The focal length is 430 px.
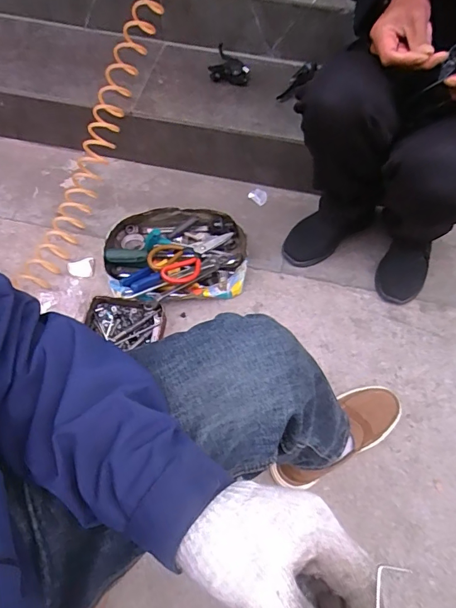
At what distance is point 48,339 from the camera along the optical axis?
1.118ft

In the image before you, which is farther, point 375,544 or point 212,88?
point 212,88

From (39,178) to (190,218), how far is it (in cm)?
44.7

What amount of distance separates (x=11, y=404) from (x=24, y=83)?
102.9 cm

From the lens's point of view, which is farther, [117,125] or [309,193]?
[309,193]

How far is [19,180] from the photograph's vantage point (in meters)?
1.12

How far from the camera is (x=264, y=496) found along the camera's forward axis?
10.93 inches

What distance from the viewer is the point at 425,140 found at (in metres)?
0.59

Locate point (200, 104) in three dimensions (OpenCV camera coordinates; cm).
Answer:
(-6.4, -47.5, 103.3)

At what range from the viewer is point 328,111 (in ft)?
2.13

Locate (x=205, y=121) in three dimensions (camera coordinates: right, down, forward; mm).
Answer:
(-50, -418, 991)

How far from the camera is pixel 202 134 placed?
101.3cm

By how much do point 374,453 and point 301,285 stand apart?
1.233 ft

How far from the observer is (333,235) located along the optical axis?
3.195 ft

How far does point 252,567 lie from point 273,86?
103.4cm

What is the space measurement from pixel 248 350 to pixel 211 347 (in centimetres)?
3.3

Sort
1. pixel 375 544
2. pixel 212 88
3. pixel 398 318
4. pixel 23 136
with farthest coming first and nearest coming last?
pixel 23 136 → pixel 212 88 → pixel 398 318 → pixel 375 544

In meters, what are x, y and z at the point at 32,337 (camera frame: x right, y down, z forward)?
(-0.156, 0.027, 0.345)

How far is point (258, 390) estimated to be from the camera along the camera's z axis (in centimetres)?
35.5

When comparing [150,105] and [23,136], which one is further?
[23,136]

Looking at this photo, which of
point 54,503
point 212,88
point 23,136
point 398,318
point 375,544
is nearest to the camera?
point 54,503

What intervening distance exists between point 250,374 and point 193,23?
0.99m

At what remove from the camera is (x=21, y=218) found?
1.06 meters
